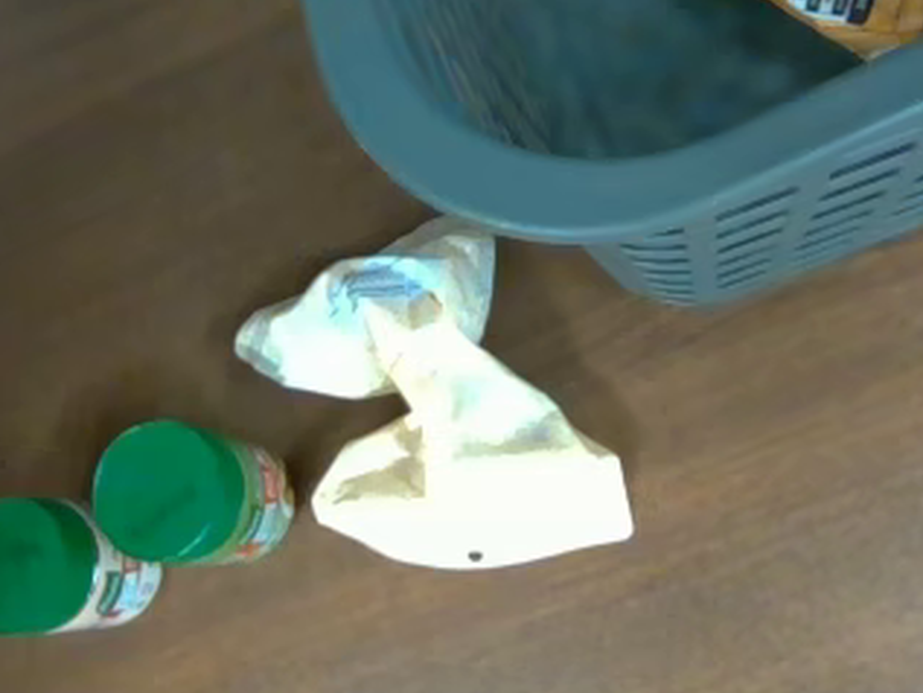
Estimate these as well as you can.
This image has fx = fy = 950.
How wide is the green-lidded jar seen at (193,499) from the gripper's point of view?
[a] 56.8 cm
[b] 27.2 cm
[c] 13.0 cm
[d] 6.2 cm
Answer: [d] 6.2 cm
Report the longest visible dimension of the green-lidded jar seen at (193,499).
[a] 9.6 cm
[b] 19.7 cm
[c] 4.7 cm
Answer: [a] 9.6 cm
